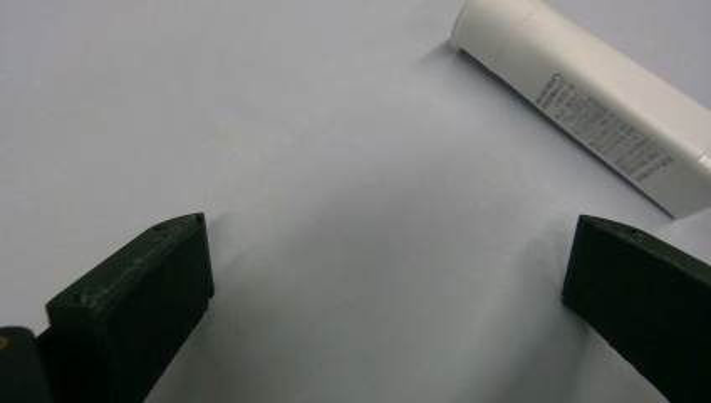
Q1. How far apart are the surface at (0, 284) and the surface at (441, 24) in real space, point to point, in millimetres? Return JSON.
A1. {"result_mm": 168}

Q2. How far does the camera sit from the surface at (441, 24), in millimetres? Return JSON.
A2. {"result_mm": 143}

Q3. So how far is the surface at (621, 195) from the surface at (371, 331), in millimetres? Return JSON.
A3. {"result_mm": 86}

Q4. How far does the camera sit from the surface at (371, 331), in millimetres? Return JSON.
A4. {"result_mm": 95}

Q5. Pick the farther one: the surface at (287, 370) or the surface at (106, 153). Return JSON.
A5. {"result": "surface at (106, 153)"}

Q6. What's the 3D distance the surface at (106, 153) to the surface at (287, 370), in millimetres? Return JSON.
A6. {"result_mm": 91}

